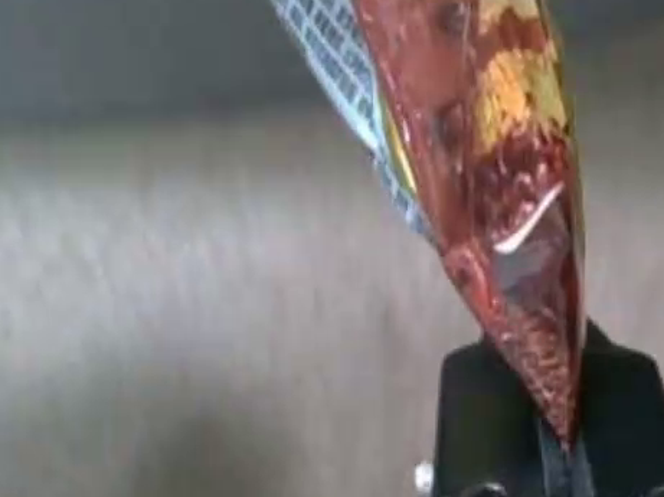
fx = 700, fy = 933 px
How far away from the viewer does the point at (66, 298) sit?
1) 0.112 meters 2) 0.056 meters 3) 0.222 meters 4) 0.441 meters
4) 0.441 meters
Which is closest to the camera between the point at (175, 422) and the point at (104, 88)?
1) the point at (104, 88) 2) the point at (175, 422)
2) the point at (175, 422)
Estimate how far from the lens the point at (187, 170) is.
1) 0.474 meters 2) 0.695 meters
1) 0.474 meters
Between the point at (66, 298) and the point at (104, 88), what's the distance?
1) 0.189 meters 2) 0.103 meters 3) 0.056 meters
2) 0.103 meters
